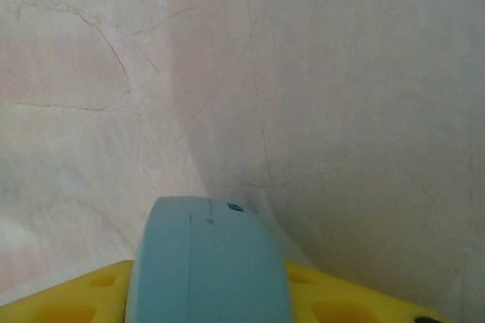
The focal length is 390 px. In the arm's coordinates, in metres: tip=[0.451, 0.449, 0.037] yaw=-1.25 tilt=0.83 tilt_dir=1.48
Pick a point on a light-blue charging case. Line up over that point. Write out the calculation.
Light-blue charging case: pixel (210, 290)
Spot straight below the gripper: (251, 252)
Gap right in the image: about 0.021 m, after correcting for the viewing angle (in raw pixels, the point is left of the landing spot)
Gap up in the image: about 0.014 m, after correcting for the viewing angle (in raw pixels, the point is below the landing spot)
Image right, in the arm's axes = (cos(yaw), sin(yaw)) = (cos(-1.25), sin(-1.25)) = (0.315, -0.949)
Image up, in the arm's axes = (-sin(yaw), cos(yaw)) = (0.949, 0.315)
Move = gap right * image right + gap up * image up = 0.021 * (0.315, -0.949) + 0.014 * (0.949, 0.315) = (0.020, -0.016) m
Goal = tip + move = (0.451, 0.449) + (0.020, -0.016) = (0.471, 0.433) m
Length of the move = sqrt(0.020^2 + (-0.016)^2) = 0.026 m
Lined up before moving (within 0.02 m)? 0.026 >= 0.02, so no
